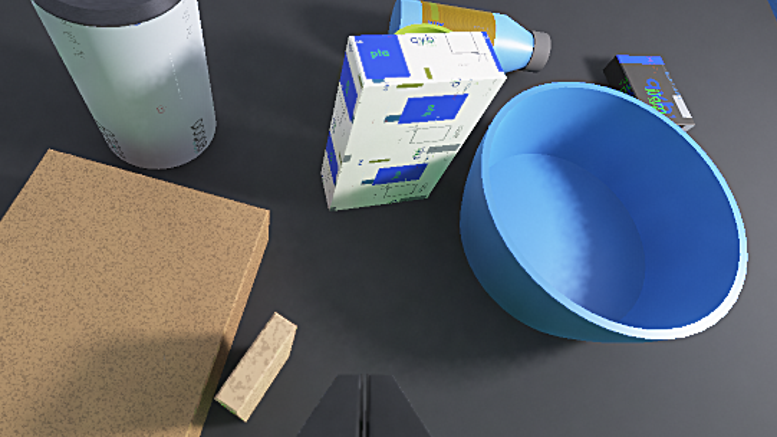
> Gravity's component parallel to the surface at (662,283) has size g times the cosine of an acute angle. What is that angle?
14 deg
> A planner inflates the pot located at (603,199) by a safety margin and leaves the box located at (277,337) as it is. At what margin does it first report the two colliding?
11 centimeters
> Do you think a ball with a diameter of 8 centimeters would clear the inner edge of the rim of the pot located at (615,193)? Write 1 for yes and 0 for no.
1
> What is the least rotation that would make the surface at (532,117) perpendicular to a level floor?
9 deg
